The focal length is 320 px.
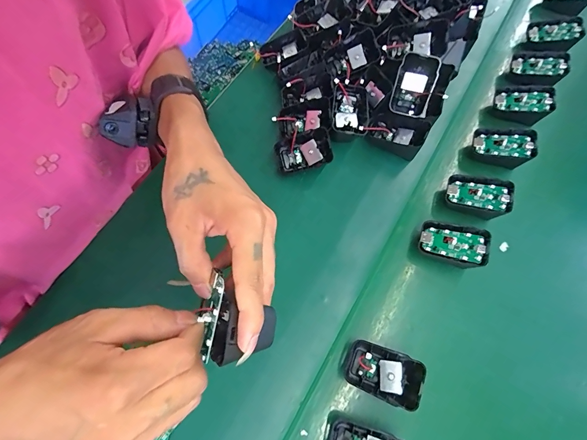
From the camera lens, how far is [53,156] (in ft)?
0.817

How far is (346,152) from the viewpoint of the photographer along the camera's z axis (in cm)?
41.2

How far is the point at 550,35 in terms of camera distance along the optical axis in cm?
48.3

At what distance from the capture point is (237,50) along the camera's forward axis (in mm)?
965

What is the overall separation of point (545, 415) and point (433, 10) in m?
0.488

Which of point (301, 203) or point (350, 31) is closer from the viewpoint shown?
point (301, 203)

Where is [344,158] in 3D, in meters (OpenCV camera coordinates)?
(0.066, -0.079, 0.410)

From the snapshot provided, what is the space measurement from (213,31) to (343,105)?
80.0 centimetres

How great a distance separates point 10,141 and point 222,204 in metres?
0.151

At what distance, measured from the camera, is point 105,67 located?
11.47 inches

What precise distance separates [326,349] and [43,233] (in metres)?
0.287

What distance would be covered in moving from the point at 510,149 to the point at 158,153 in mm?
452

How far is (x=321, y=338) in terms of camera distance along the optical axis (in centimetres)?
32.8

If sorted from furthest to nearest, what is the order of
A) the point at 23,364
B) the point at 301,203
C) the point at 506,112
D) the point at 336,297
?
the point at 506,112
the point at 301,203
the point at 336,297
the point at 23,364

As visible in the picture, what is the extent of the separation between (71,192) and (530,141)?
1.690 feet

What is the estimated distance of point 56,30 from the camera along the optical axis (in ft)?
0.702

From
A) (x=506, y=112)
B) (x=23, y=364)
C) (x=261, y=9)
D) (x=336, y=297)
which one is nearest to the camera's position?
(x=23, y=364)

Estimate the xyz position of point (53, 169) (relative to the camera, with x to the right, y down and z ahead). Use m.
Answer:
(-0.194, -0.041, 0.258)

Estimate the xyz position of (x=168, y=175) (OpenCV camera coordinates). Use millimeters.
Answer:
(-88, -31, 225)

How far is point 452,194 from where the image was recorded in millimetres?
383

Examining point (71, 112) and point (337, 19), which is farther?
point (337, 19)

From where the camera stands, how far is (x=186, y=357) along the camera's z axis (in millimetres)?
193
